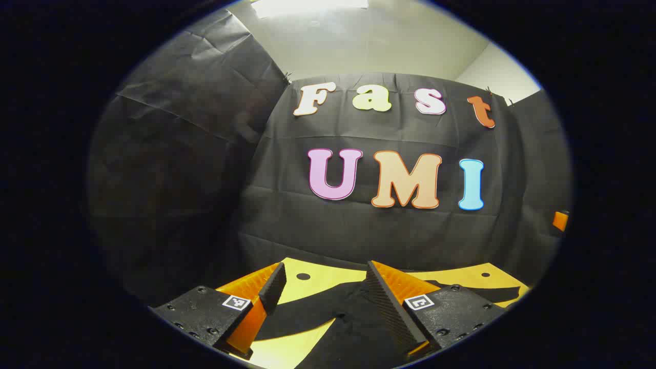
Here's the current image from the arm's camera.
checking depth order, the yellow table at pixel <328, 276> or the point at <342, 293> nearer the camera? Reply in plain English.
The point at <342, 293> is the nearer one.
Which is at a greater distance from the camera, the point at <230, 141> or the point at <360, 88>? Reply in plain English.
Farther: the point at <360, 88>
please estimate depth for the point at <323, 99>
Reply in plain English.
It's roughly 36.5 in from the lens.
What's the spatial distance between the yellow table at pixel <328, 276> and the point at <323, 99>? Reply in plain English.
Around 43.8 in.
How far do you reckon the point at <287, 215> is from the point at <328, 179>? Reply in plain English.
I'd say 12.5 in.
Which lies at a shorter distance from the camera: the point at <376, 261> or the point at <328, 179>? Reply in plain English.
The point at <376, 261> sits closer.
Distance of the point at <287, 215> from the lens? Reply in plain English.
It's roughly 34.1 in from the lens.
